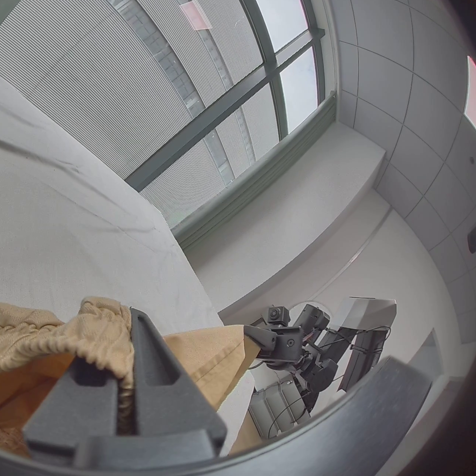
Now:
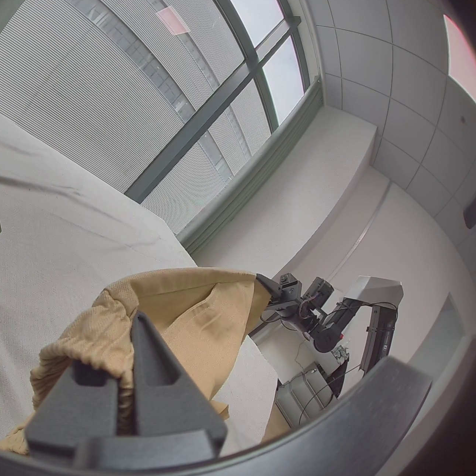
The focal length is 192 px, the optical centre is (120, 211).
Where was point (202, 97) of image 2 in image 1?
[214, 96]
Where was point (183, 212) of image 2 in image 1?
[181, 206]
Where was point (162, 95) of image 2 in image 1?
[175, 89]
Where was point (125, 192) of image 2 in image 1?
[125, 178]
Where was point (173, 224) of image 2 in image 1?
[169, 217]
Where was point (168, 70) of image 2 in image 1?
[184, 61]
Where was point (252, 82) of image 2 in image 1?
[267, 86]
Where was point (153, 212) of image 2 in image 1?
[150, 202]
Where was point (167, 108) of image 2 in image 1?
[177, 103]
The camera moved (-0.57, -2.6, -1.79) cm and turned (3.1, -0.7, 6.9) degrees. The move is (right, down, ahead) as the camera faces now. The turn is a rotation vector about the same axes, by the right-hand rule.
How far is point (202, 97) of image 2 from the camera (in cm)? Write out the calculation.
Match in image 1: (214, 96)
Lens distortion: too large to triangulate
Depth ≈ 131.2 cm
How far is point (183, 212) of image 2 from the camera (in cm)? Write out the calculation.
Match in image 1: (181, 206)
Lens distortion: small
With the camera's turn undone = (181, 206) rotated by (-3.1, 0.7, -6.9) degrees = (183, 209)
Parallax in y = 209 - 212 = -3 px, too small to triangulate
Depth ≈ 176.3 cm
